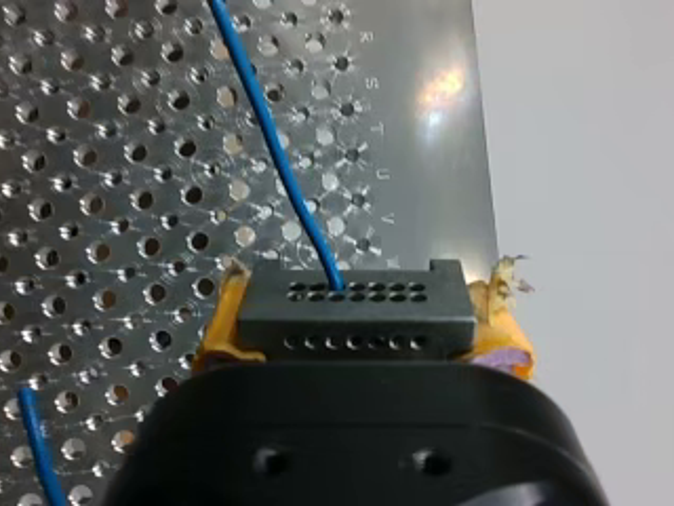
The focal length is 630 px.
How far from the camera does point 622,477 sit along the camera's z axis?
299 millimetres

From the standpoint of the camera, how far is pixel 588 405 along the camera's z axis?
29.7 cm

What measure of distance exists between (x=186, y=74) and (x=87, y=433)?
6.21 inches

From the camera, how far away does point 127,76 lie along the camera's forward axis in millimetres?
269

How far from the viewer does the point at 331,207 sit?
0.282m

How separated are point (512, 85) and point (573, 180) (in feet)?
0.175

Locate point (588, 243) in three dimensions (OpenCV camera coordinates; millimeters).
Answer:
(120, -5, 298)

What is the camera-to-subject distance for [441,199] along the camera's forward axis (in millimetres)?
289

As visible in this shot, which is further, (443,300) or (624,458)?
(624,458)

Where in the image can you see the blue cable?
(272, 135)

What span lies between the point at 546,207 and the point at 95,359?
21.3cm

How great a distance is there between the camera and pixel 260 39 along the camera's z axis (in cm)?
27.9

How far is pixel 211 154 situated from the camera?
274mm

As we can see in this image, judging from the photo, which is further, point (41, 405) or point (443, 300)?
point (41, 405)

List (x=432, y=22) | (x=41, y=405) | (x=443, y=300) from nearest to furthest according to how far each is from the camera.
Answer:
(x=443, y=300) < (x=41, y=405) < (x=432, y=22)

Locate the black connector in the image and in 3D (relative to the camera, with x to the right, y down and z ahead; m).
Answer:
(350, 306), at (0.003, 0.010, 0.119)

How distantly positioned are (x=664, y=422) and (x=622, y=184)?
117 mm

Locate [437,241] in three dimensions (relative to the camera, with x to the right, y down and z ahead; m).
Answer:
(0.046, -0.005, 0.289)

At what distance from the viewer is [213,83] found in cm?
27.1
